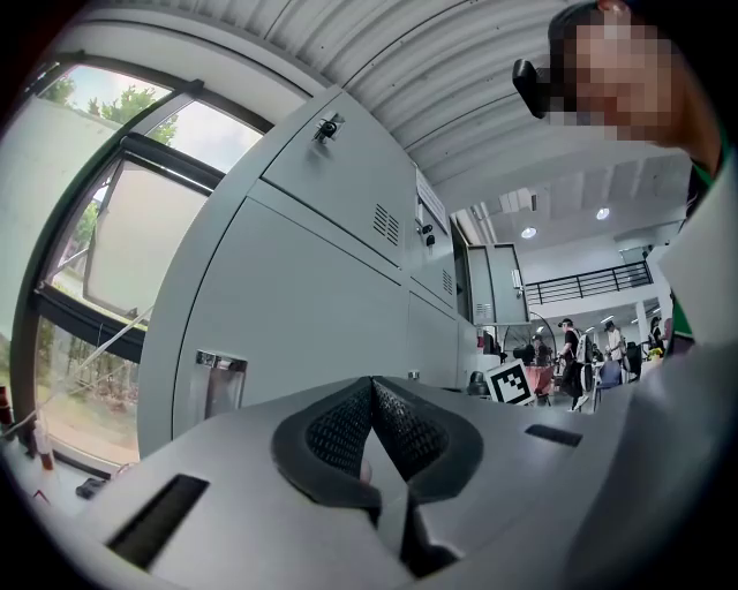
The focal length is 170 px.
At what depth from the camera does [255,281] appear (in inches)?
5.66

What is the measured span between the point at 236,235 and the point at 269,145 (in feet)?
0.444

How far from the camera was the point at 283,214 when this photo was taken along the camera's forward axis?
0.560 feet

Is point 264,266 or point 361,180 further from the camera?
point 361,180

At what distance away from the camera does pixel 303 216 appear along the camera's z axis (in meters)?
0.189

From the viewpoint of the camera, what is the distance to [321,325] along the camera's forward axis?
0.612 ft

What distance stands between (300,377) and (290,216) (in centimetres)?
17.4

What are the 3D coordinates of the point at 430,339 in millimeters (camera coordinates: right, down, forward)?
(136, 100, 361)

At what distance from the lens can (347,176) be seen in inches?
10.03

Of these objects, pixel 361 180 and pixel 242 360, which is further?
pixel 361 180

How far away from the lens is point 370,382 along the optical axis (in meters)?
0.101

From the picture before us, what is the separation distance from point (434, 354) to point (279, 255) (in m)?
0.358

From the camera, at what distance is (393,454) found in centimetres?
7.7

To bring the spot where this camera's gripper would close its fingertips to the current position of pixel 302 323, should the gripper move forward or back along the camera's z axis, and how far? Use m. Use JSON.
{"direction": "forward", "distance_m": 0.062}

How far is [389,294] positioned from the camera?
0.280 meters

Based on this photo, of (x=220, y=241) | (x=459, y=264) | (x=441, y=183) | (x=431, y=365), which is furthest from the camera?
(x=441, y=183)

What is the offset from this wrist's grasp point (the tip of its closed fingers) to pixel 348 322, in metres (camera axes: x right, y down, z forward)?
(-0.032, -0.018, 0.104)

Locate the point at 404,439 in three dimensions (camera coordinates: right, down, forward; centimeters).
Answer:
(1.8, 7.4, 7.2)

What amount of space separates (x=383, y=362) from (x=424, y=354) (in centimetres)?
13.1

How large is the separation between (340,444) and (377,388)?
0.037 metres

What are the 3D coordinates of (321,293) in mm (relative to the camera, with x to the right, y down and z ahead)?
(-53, 0, 193)

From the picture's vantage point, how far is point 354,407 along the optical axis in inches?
3.35

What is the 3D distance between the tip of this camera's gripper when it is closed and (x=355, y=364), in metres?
0.110

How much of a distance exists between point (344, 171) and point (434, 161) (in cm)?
165.8

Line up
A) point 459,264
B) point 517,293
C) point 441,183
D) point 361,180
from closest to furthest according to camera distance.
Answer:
point 361,180 → point 517,293 → point 459,264 → point 441,183

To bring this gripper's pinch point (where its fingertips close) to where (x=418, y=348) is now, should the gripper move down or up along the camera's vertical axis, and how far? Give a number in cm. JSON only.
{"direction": "down", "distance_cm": 5.3}
